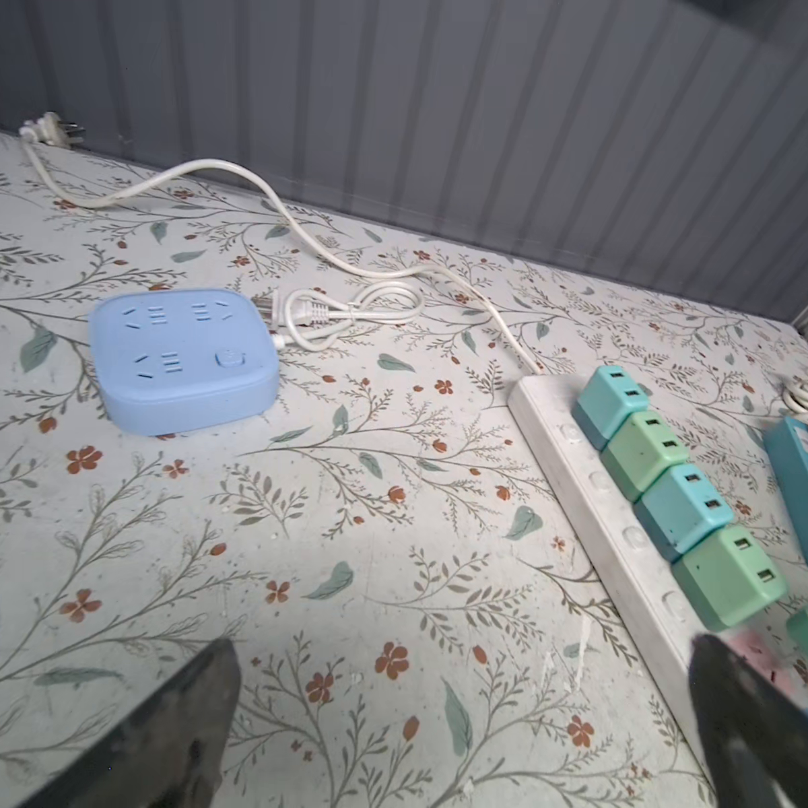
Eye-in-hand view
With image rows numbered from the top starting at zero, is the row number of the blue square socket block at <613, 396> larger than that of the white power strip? no
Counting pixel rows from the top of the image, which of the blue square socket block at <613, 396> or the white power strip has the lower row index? the blue square socket block
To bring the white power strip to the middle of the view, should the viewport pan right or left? right
